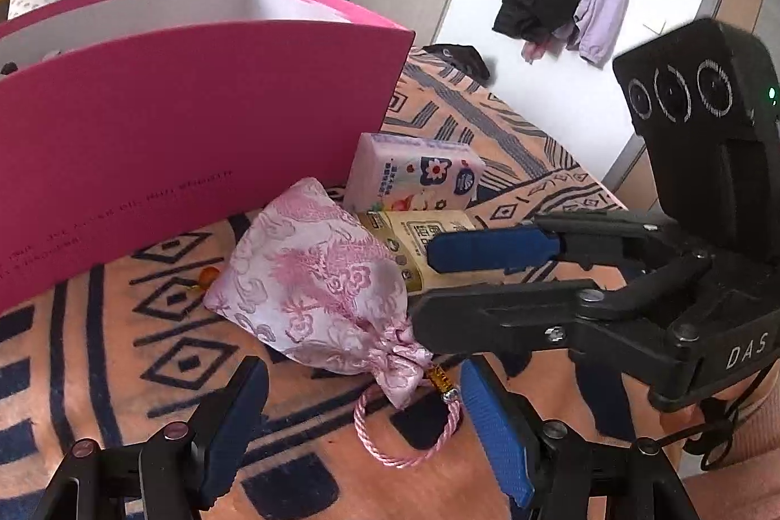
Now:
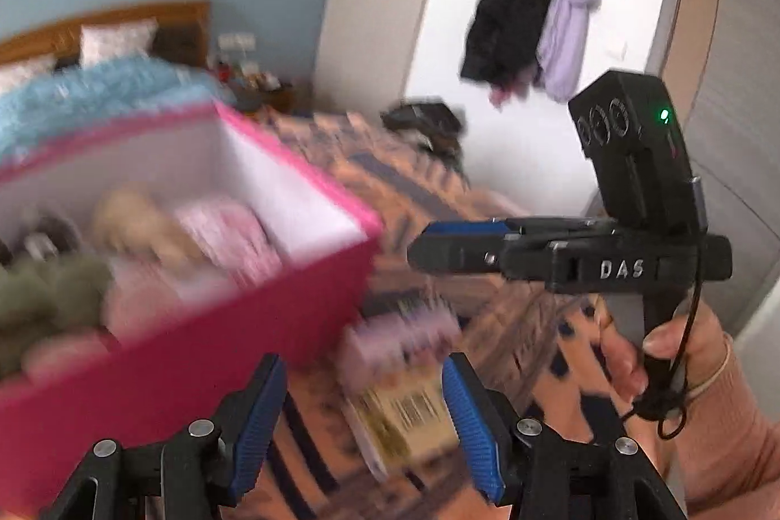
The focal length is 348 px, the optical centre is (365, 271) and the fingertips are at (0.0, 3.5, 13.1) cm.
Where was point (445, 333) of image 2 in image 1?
[469, 165]
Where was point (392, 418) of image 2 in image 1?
[404, 239]
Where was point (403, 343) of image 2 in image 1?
[423, 156]
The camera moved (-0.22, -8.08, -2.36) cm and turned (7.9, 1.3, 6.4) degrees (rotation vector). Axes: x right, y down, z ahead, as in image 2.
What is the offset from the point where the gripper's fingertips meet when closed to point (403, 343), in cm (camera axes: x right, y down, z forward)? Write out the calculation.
Match in image 1: (423, 156)
Lens distortion: small
Corrected for the turn = (423, 156) rotated by (-7.9, -1.3, -6.4) degrees = (403, 202)
Parallax in y = 202 - 343 = -141 px
Pixels from centre = 202 - 271 = -69 px
Depth = (focal length * move down - pixels from centre * move ahead) / parallax = (348 * (-8.08) - (-69) * (-2.36)) / (-141) = (-2811.84 - 162.84) / (-141) = -2974.68 / (-141) = 21.1 cm
Right of the camera = (x - centre x) * depth / focal length = (403 - 365) * 21.1 / 348 = 2.3 cm
Down from the camera = (y - centre y) * depth / focal length = (343 - 271) * 21.1 / 348 = 4.4 cm
Offset = (right, down, depth) - fingertips = (2.3, 4.4, 21.1) - (0.0, 3.5, 13.1) = (2.3, 0.9, 8.0) cm
Would the fingertips close on that exact spot? no
